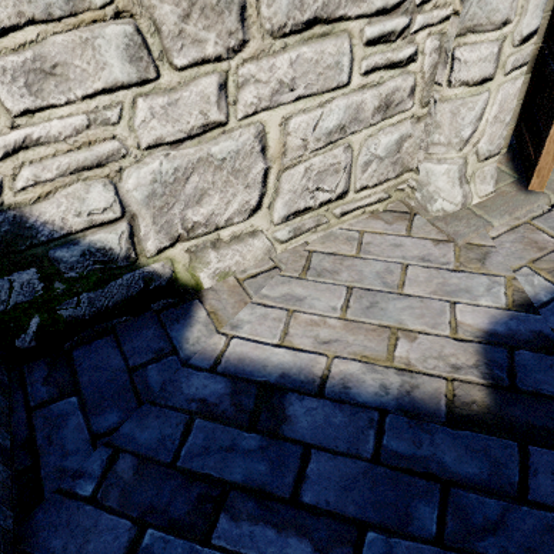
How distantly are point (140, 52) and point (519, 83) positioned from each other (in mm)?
2239

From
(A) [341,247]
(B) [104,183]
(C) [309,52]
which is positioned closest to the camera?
(B) [104,183]

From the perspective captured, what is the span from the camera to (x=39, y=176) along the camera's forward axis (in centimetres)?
203

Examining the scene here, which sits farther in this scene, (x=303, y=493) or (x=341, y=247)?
(x=341, y=247)

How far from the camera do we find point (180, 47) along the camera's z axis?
2.02 metres

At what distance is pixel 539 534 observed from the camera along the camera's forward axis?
5.97 feet

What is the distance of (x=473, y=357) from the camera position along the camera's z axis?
2.44 m

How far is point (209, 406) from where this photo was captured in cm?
234

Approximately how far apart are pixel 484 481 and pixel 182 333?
1705 millimetres

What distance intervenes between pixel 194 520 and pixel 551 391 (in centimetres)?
179

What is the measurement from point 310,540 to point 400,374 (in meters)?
0.93

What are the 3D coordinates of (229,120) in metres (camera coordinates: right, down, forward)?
(-0.25, -0.79, 2.35)

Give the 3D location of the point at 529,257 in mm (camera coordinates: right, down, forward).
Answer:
(1564, -112, 2950)

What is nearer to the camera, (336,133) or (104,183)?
(104,183)

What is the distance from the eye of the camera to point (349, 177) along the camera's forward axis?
119 inches

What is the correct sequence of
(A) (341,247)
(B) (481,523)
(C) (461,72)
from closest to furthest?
(B) (481,523), (C) (461,72), (A) (341,247)

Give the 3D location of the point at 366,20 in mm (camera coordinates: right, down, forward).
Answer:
(447, -1297, 2410)

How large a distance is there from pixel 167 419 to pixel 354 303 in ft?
4.14

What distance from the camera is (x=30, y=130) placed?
1905 millimetres

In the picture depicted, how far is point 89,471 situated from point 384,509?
4.50 ft

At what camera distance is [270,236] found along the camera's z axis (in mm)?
2982

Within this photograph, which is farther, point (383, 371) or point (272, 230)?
point (272, 230)

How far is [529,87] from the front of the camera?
3.45 m
